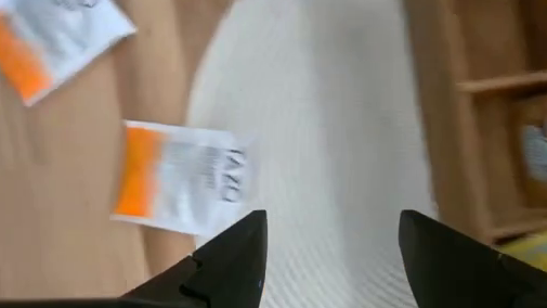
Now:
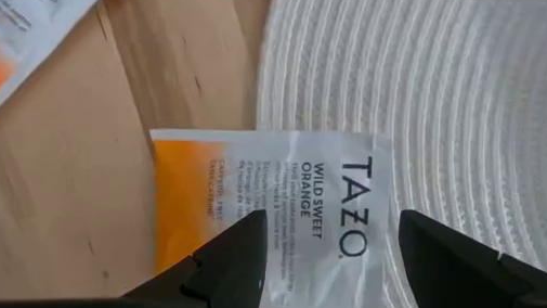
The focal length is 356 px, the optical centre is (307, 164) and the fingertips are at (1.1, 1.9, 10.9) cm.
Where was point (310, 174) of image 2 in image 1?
[210, 153]
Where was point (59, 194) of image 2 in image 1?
[65, 153]
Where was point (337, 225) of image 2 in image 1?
[222, 182]
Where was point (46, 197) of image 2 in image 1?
[57, 154]
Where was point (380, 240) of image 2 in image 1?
[246, 194]
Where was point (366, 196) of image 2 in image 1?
[241, 169]
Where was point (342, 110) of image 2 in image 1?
[231, 118]
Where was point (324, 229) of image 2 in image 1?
[214, 184]
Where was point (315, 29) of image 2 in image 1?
[224, 77]
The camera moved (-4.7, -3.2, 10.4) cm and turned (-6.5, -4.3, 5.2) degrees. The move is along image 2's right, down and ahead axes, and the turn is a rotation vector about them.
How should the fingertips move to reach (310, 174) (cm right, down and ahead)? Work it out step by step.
Same point in image 1: (210, 153)
Lens distortion: small
Corrected for the turn = (210, 153) rotated by (6.5, 4.3, -5.2) degrees = (235, 120)
Parallax in x = 235 - 310 = -75 px
Pixels from centre = 235 - 307 = -72 px
Depth = (focal length * move right - pixels from centre * move ahead) / parallax = (356 * (-4.7) - (-72) * 10.4) / (-75) = (-1673.2 - (-748.8)) / (-75) = -924.4 / (-75) = 12.3 cm
Right of the camera = (x - centre x) * depth / focal length = (310 - 307) * 12.3 / 356 = 0.1 cm
Down from the camera = (y - centre y) * depth / focal length = (174 - 164) * 12.3 / 356 = 0.3 cm
From the fingertips = (right, down, depth) - fingertips = (0.1, 0.3, 12.3) - (1.1, 1.9, 10.9) = (-1.0, -1.6, 1.4) cm
Between the fingers? no
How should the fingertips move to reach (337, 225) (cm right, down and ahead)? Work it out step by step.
Same point in image 1: (222, 182)
Lens distortion: small
Corrected for the turn = (222, 182) rotated by (6.5, 4.3, -5.2) degrees = (250, 148)
Parallax in x = 250 - 337 = -87 px
Pixels from centre = 250 - 307 = -57 px
Depth = (focal length * move right - pixels from centre * move ahead) / parallax = (356 * (-4.7) - (-57) * 10.4) / (-87) = (-1673.2 - (-592.8)) / (-87) = -1080.4 / (-87) = 12.4 cm
Right of the camera = (x - centre x) * depth / focal length = (337 - 307) * 12.4 / 356 = 1.0 cm
Down from the camera = (y - centre y) * depth / focal length = (225 - 164) * 12.4 / 356 = 2.1 cm
From the fingertips = (right, down, depth) - fingertips = (1.0, 2.1, 12.4) - (1.1, 1.9, 10.9) = (-0.1, 0.2, 1.5) cm
Between the fingers? maybe
